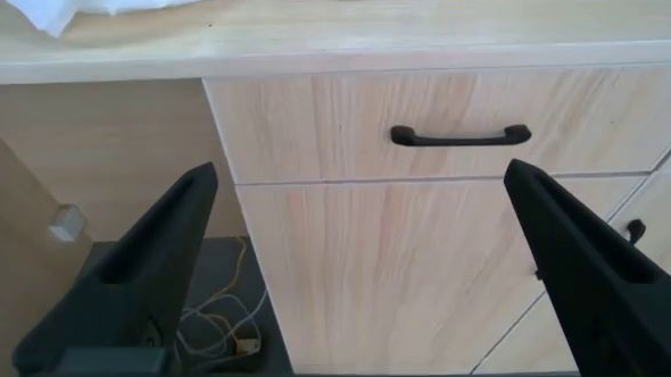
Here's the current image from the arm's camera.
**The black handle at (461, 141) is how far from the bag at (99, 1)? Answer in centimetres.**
Roughly 33.2 centimetres

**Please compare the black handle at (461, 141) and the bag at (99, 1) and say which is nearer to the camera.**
The bag

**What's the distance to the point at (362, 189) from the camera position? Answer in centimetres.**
Roughly 43.8 centimetres

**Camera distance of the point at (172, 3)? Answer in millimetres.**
Roughly 315 millimetres

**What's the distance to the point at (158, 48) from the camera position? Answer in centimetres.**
Roughly 30.0 centimetres

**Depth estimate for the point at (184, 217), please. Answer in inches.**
Roughly 3.7 inches

